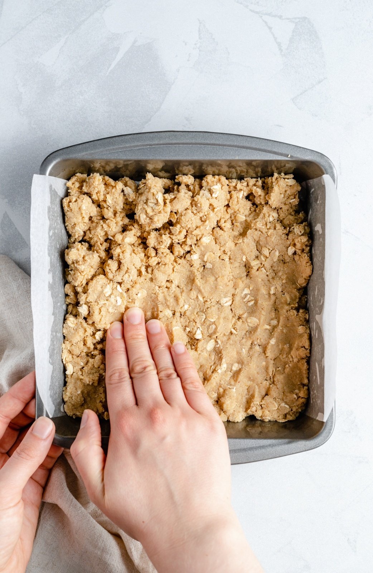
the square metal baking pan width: 0.256 m
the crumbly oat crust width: 0.210 m
